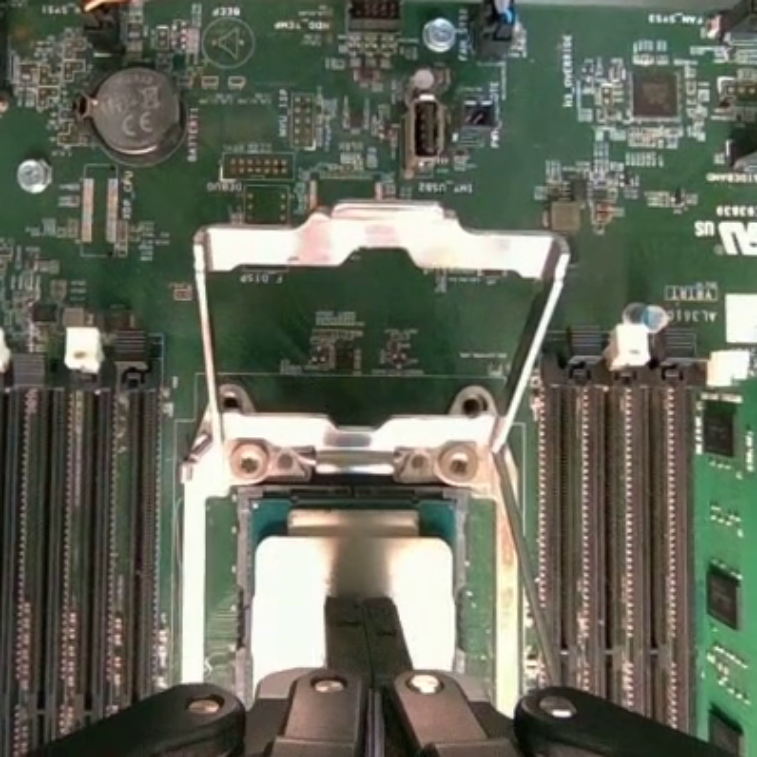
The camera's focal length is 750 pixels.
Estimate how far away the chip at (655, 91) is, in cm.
18.4
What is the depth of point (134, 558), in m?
0.168
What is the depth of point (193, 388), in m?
0.173
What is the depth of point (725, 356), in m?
0.156
